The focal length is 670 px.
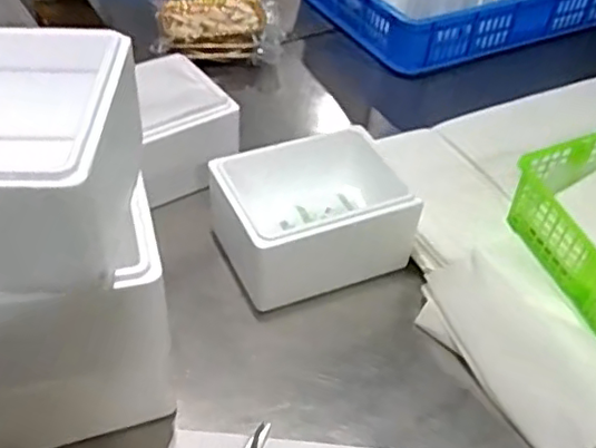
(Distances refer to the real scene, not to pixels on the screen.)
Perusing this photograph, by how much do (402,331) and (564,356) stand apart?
19.2cm

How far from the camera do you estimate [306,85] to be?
1246 millimetres

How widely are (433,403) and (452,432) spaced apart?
43 millimetres

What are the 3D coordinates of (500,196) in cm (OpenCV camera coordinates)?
(28.2, -3.4, 96.7)

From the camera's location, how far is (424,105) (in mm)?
1355

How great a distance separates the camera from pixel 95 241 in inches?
21.40

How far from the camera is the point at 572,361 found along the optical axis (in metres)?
0.749

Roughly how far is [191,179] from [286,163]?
15.4 centimetres

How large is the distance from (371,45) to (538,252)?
603 mm

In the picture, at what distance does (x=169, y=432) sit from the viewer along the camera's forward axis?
713 millimetres

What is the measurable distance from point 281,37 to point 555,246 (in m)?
0.689

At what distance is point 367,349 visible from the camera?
81.9cm

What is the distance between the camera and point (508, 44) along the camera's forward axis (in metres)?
1.341

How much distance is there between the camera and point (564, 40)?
1.417 meters

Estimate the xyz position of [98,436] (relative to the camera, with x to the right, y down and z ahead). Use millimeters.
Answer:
(-217, 230, 697)

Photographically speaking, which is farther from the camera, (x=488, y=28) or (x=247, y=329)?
(x=488, y=28)

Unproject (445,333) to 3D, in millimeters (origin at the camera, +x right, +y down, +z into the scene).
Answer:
(180, 137, 827)

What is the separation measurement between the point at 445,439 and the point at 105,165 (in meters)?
0.457

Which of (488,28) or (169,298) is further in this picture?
(488,28)

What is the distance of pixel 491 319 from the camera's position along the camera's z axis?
2.642 feet
